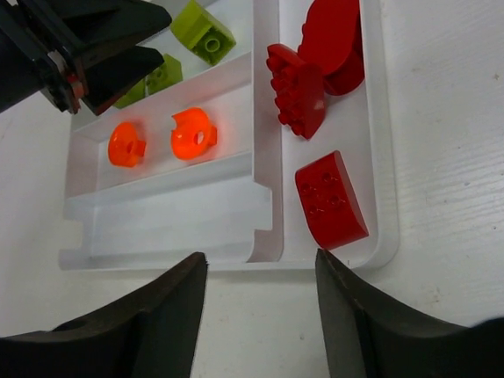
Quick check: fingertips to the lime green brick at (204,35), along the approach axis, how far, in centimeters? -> 22.6 centimeters.
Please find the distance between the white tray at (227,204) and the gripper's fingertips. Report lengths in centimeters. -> 14.9 centimeters.
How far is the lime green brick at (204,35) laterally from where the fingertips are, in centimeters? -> Left 5.3 centimeters.
